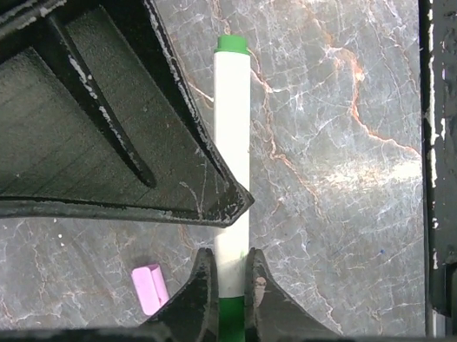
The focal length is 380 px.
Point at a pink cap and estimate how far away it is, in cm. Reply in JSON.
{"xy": [148, 278], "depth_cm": 29.4}
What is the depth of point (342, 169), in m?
0.29
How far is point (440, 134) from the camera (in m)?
0.28
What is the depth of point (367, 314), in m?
0.32
